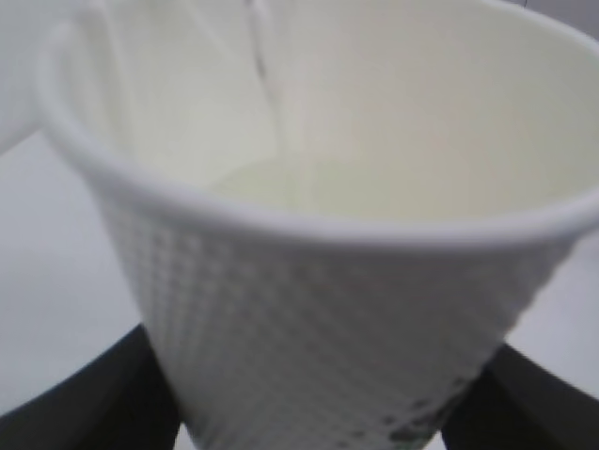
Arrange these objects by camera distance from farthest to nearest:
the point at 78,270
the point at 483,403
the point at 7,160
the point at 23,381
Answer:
the point at 7,160
the point at 78,270
the point at 23,381
the point at 483,403

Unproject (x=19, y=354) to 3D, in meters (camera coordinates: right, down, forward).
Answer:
(-0.167, 0.077, 0.281)

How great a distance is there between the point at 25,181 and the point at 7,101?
104mm

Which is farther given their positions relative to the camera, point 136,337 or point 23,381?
point 23,381

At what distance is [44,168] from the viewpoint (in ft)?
1.46

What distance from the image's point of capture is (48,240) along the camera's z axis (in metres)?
0.36

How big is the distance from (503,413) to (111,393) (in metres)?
0.06

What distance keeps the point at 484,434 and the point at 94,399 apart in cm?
6.8

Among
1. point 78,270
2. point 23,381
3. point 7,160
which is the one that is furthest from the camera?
point 7,160

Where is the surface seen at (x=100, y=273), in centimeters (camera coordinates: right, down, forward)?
(-14.2, 3.4, 33.3)

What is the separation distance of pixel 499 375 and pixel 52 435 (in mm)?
71

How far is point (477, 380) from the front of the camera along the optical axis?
3.44 inches

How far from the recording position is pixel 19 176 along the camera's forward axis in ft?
1.42

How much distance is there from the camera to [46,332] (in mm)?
293

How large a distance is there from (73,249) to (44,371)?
0.354 feet

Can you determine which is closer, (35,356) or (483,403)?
(483,403)

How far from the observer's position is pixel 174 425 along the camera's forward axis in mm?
105

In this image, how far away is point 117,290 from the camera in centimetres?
32.0

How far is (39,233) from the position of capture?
0.37 meters

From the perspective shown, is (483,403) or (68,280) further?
(68,280)

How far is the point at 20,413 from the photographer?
0.07m

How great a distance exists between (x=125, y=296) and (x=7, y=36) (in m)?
0.30

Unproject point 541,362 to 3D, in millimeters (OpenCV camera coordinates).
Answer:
(140, 80, 274)
